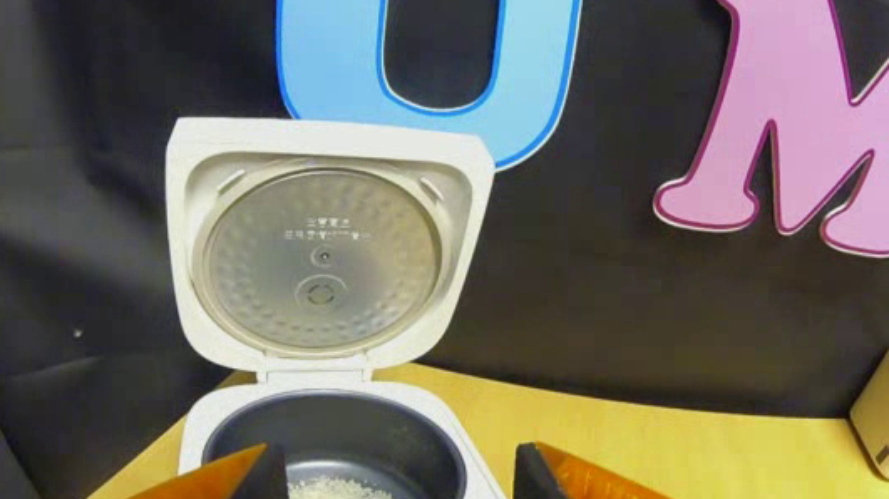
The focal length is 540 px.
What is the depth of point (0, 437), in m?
0.533
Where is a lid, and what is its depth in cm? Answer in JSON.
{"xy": [320, 210], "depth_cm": 36.9}
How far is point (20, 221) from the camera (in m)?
0.572
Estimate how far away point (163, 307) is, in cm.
71.3
